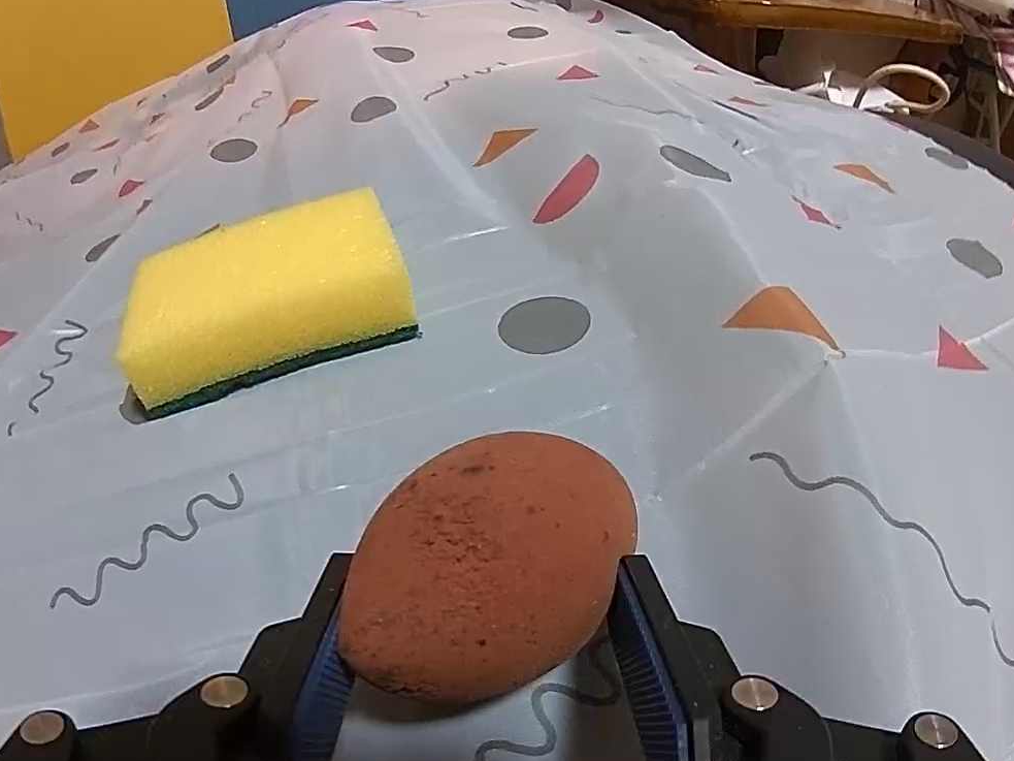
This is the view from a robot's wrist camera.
To place the brown oval sponge located at 492,562 at the yellow sponge located at 270,298, the robot would have to move it horizontally to the left in the image.
Relative to the yellow sponge located at 270,298, the brown oval sponge located at 492,562 in camera depth is closer.
The yellow sponge located at 270,298 is the target; the vertical direction the brown oval sponge located at 492,562 needs to travel in the image is up.
